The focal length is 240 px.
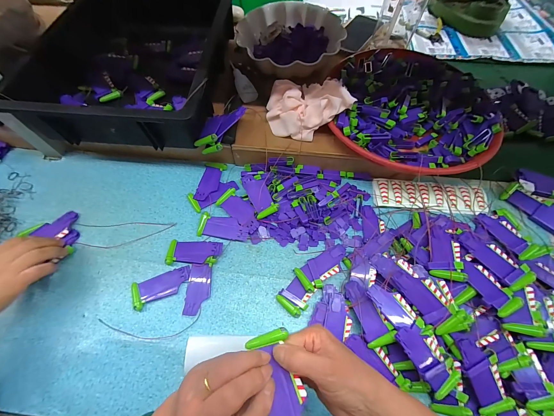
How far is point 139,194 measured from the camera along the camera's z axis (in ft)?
1.507

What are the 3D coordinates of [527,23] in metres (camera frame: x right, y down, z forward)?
(0.765, -0.562, 0.744)

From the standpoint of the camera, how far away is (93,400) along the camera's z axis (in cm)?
32.1

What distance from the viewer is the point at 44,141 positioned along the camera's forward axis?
1.533 feet

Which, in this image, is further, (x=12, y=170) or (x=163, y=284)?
(x=12, y=170)

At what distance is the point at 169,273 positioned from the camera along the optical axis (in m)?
0.393

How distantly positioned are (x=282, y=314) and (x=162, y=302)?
0.185 meters

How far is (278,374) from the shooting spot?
224 millimetres

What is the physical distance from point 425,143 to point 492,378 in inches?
13.71

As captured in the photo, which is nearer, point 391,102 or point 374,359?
point 374,359

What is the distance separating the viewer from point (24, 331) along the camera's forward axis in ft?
1.188

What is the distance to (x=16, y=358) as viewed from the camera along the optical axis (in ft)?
1.124

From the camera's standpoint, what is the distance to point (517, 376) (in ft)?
1.000

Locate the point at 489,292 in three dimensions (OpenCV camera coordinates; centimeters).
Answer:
(28.0, 11.1, 32.0)

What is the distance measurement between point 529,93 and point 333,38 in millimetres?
462

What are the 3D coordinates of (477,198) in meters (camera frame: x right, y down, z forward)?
(0.364, -0.017, 0.442)

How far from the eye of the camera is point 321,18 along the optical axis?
54.6 cm

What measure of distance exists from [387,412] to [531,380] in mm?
228

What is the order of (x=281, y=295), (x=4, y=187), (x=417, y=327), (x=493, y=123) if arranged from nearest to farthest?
(x=417, y=327) → (x=281, y=295) → (x=493, y=123) → (x=4, y=187)

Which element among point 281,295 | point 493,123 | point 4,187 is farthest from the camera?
point 4,187

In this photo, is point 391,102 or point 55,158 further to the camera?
point 55,158

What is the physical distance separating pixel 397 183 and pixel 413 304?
222 mm

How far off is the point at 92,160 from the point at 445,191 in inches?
27.39
